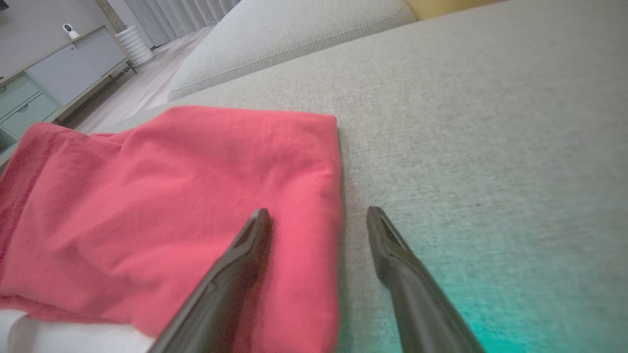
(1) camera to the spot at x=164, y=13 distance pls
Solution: 2.987 metres.
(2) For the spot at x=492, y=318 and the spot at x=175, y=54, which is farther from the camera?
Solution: The spot at x=175, y=54.
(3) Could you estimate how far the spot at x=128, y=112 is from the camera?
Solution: 1.691 metres.
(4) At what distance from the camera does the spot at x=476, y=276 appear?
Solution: 0.082 metres.
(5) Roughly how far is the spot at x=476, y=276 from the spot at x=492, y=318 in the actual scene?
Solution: 0.013 metres.
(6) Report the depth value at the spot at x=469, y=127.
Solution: 0.121 metres.
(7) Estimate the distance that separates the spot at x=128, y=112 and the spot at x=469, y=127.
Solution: 2.182 metres.
